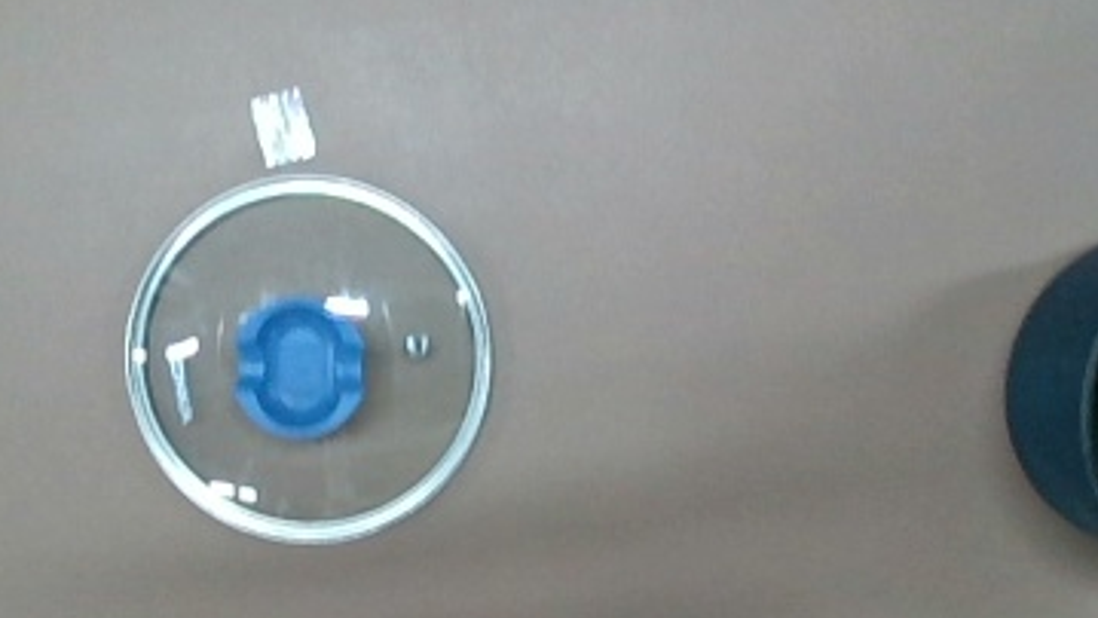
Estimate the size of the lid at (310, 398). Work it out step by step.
Actual size ≈ 17.3 cm
Edges: (310, 175), (310, 543)
Size in the image = 543 - 175 = 368 px
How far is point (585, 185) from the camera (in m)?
0.558
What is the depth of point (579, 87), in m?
0.553
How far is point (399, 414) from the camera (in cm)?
56.3
